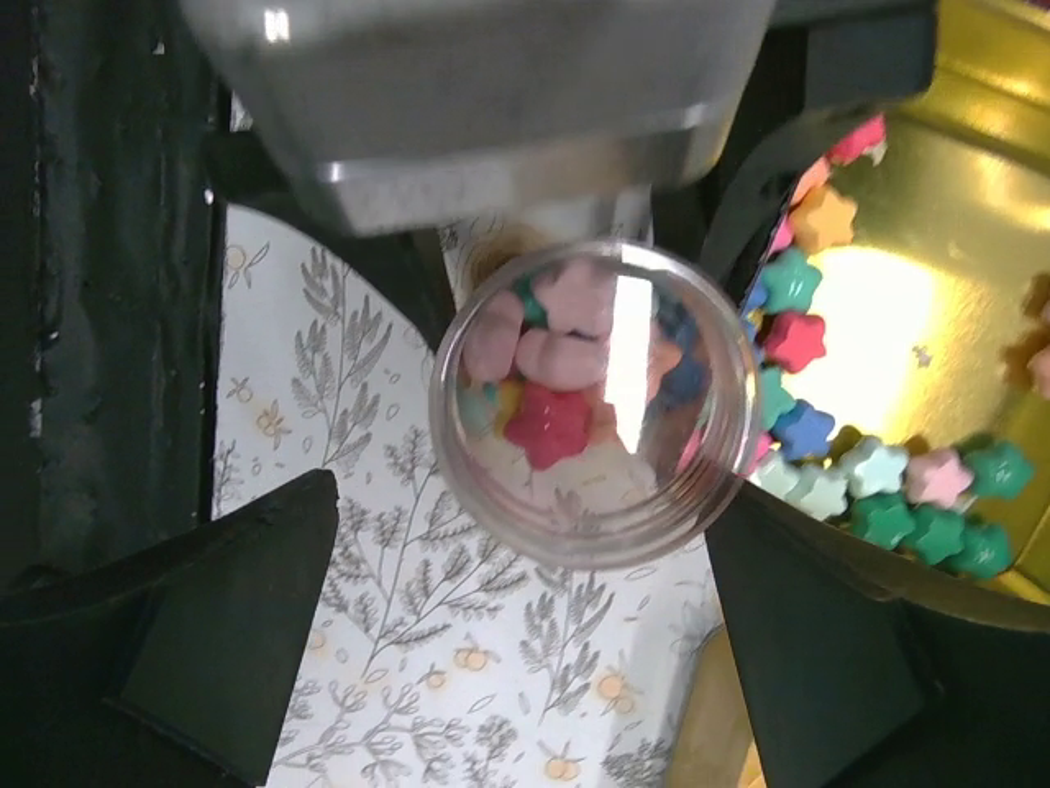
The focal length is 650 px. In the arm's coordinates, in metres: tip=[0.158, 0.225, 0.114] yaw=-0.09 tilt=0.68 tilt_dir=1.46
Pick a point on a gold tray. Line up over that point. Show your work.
Gold tray: at (935, 296)
Spot straight below the gripper: (519, 483)
Offset right in the picture ≈ 0.158 m
Offset up in the picture ≈ 0.039 m
Picture right, in the arm's axes = (cos(yaw), sin(yaw)) = (cos(-0.09), sin(-0.09)) = (0.996, -0.090)
Picture up, in the arm's axes = (-sin(yaw), cos(yaw)) = (0.090, 0.996)
Move = offset right × picture right + offset up × picture up = 0.158 × (0.996, -0.090) + 0.039 × (0.090, 0.996) = (0.161, 0.025) m
New position = tip + move = (0.158, 0.225) + (0.161, 0.025) = (0.319, 0.250) m
Length of the move = √(0.161² + 0.025²) = 0.163 m
Lined up before the move (within 0.02 m)? 0.163 ≥ 0.02, so no
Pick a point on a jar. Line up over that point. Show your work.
Jar: at (596, 389)
Spot straight below the gripper: (519, 483)
Offset right in the picture ≈ 0.022 m
Offset up in the picture ≈ 0.016 m
Picture right, in the arm's axes = (cos(yaw), sin(yaw)) = (cos(-0.09), sin(-0.09)) = (0.996, -0.090)
Picture up, in the arm's axes = (-sin(yaw), cos(yaw)) = (0.090, 0.996)
Move = offset right × picture right + offset up × picture up = 0.022 × (0.996, -0.090) + 0.016 × (0.090, 0.996) = (0.023, 0.014) m
New position = tip + move = (0.158, 0.225) + (0.023, 0.014) = (0.181, 0.239) m
Length of the move = √(0.023² + 0.014²) = 0.027 m
Lined up before the move (within 0.02 m)? 0.027 ≥ 0.02, so no
